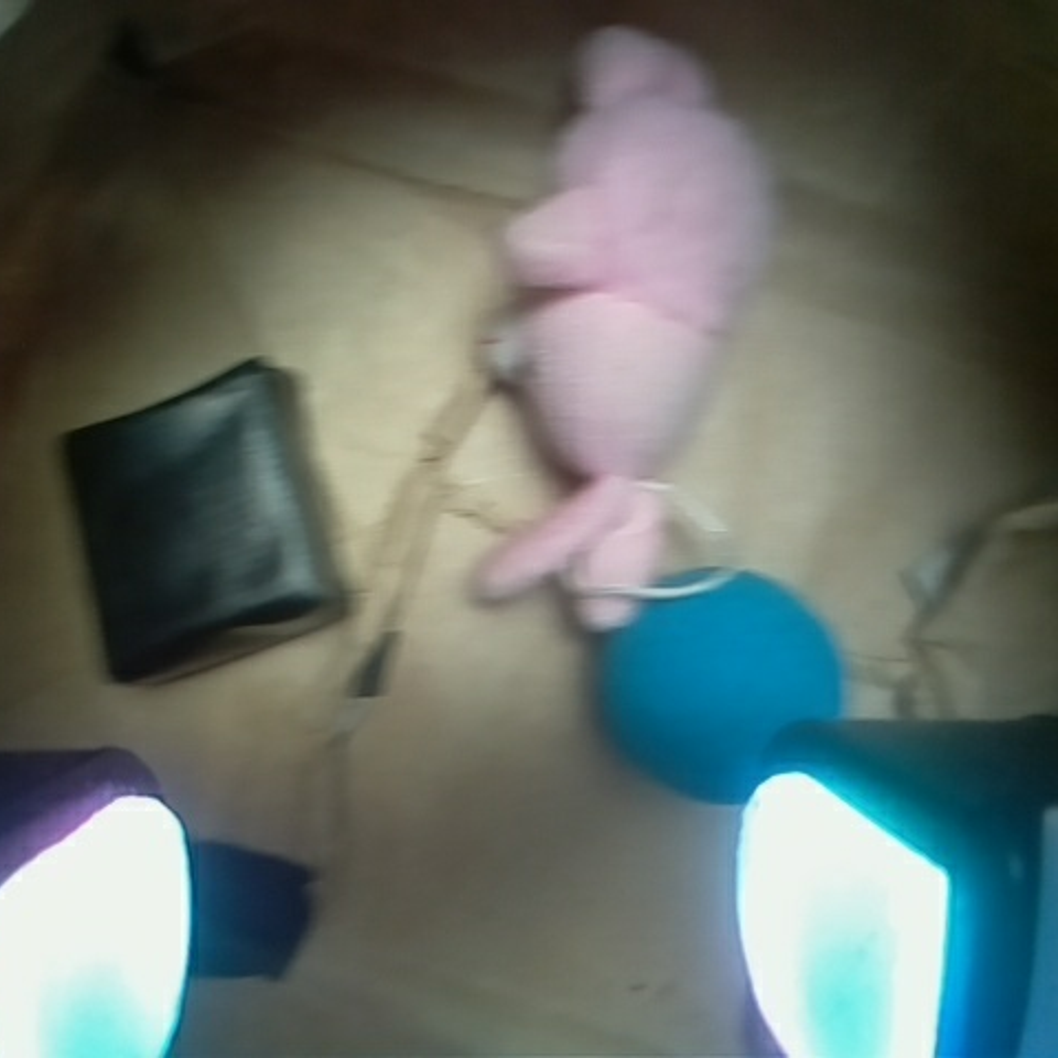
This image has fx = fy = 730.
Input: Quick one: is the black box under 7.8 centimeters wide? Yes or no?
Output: yes
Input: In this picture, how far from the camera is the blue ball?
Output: 11.7 centimeters
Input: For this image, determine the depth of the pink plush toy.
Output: 11.6 centimeters
